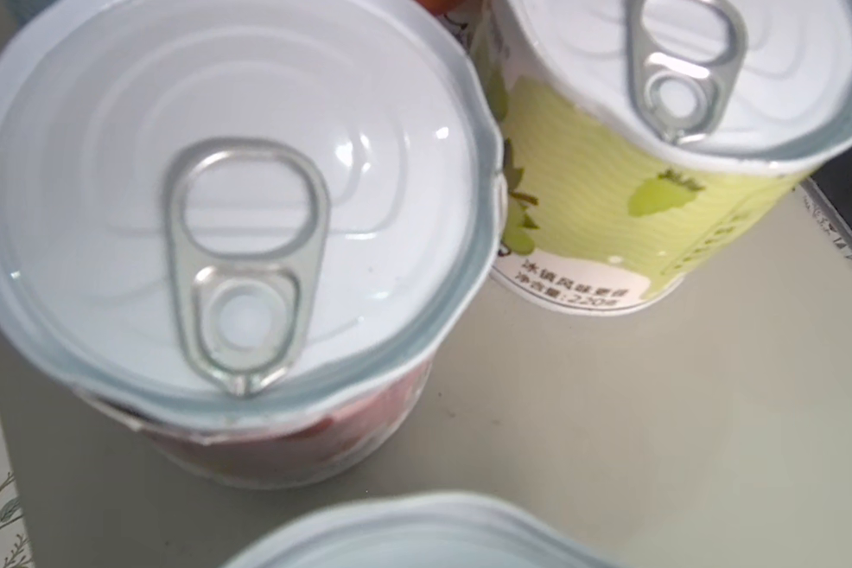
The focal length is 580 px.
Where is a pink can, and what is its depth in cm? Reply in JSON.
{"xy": [232, 186], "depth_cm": 8.2}
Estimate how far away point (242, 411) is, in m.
0.070
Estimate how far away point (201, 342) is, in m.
0.073
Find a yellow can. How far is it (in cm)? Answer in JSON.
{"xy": [687, 56], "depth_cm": 10.3}
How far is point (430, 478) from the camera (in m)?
0.128
